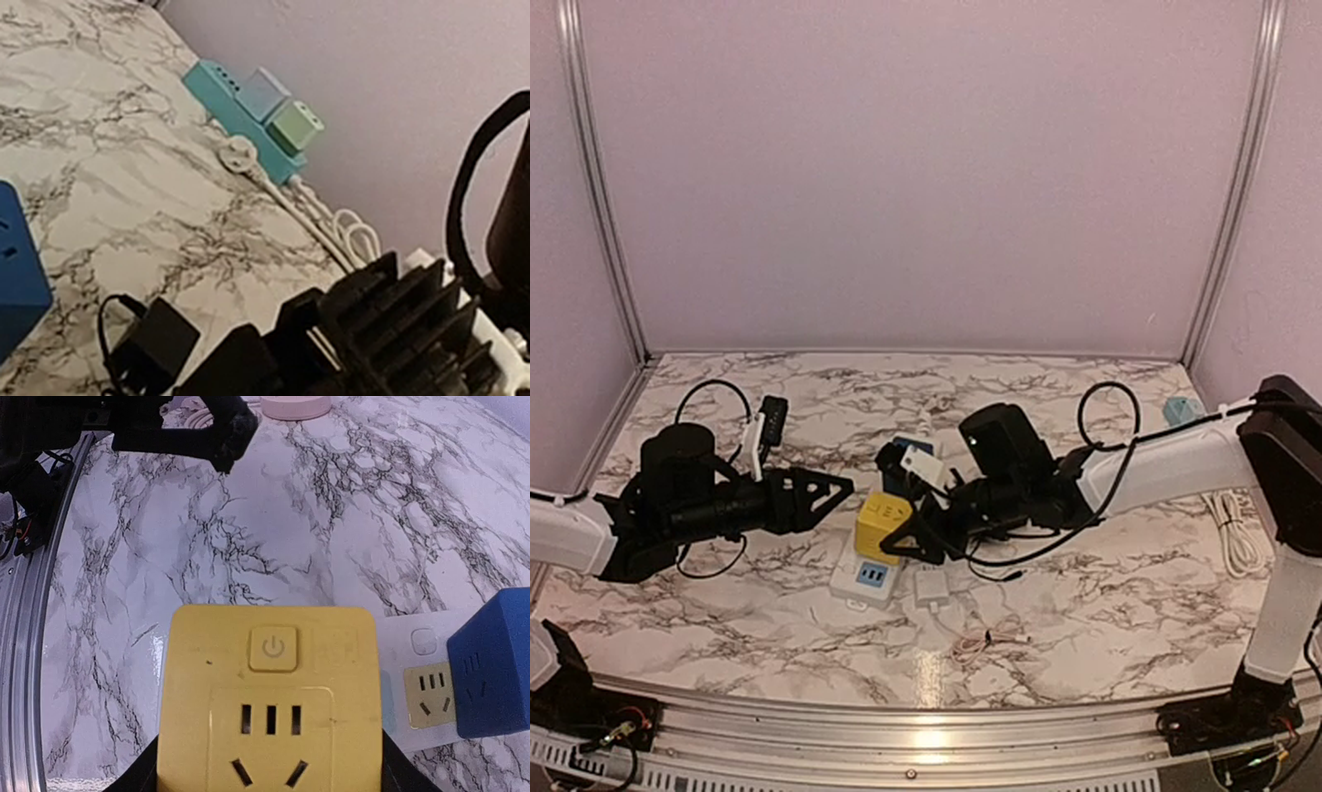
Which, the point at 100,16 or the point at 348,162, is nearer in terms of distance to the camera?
the point at 100,16

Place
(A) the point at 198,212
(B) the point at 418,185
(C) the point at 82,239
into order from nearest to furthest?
(C) the point at 82,239 → (A) the point at 198,212 → (B) the point at 418,185

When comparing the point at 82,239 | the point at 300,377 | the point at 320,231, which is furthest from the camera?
the point at 320,231

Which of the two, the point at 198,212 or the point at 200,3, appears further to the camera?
the point at 200,3

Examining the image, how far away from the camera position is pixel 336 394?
185mm

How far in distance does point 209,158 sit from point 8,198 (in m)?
0.388

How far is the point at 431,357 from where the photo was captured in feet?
0.547

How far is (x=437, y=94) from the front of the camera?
0.743m

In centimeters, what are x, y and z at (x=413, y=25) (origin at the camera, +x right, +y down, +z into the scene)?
(17.6, -20.3, 74.9)

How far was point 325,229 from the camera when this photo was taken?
2.237 ft

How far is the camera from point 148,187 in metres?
0.501

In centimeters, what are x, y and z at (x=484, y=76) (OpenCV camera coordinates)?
(25.2, -14.1, 71.9)

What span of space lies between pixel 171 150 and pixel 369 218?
1.009 feet

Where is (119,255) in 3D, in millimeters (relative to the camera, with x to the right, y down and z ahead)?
(-93, 36, 412)

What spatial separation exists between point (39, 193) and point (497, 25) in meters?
0.548

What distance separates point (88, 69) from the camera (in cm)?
57.3

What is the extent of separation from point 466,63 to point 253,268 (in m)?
0.381

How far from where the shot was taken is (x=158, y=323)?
350mm

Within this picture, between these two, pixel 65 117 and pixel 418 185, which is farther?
pixel 418 185

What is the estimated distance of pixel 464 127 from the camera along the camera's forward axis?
733 millimetres

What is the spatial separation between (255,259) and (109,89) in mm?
198

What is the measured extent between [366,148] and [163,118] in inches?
10.98

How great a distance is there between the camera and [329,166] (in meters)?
0.806
